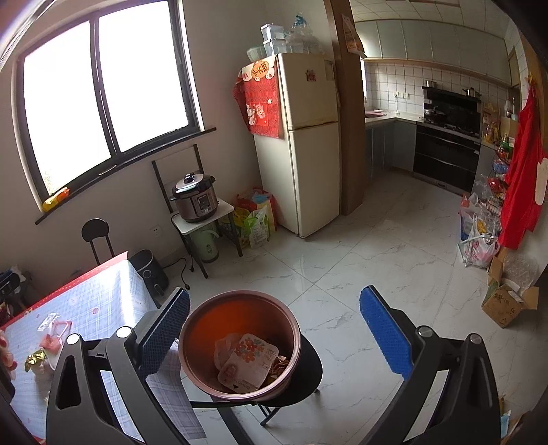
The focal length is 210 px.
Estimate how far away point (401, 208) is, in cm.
183.7
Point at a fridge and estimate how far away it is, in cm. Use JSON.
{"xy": [301, 144], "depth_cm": 124.9}
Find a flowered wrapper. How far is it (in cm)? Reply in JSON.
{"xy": [248, 365], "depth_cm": 44.2}
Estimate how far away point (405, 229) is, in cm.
158.1
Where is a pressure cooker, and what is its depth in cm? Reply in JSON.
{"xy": [195, 198], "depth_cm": 118.5}
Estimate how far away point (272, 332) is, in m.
0.490
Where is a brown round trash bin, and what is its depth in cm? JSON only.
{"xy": [239, 345], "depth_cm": 48.2}
